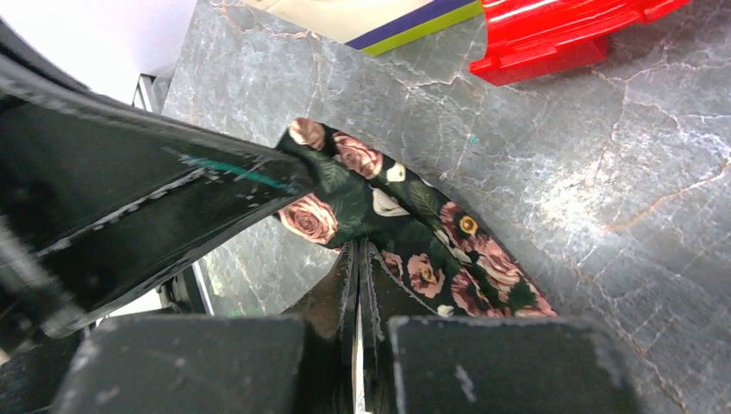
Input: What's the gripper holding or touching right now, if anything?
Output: Dark fabric with a rose print
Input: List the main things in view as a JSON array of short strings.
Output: ["black gripper", "dark floral fabric", "red plastic object", "grey marbled surface", "white, purple and green striped object"]
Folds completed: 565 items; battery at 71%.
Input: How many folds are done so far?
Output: 565 items
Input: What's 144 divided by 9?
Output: 16
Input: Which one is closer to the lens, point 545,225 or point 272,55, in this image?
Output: Point 545,225
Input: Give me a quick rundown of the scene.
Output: A black gripper is at a piece of dark, rose-printed fabric lying on a grey marbled surface with pale veins. A red plastic object sits near the top right, next to something with white, purple and green bands. Light reflects off the surface on the right.
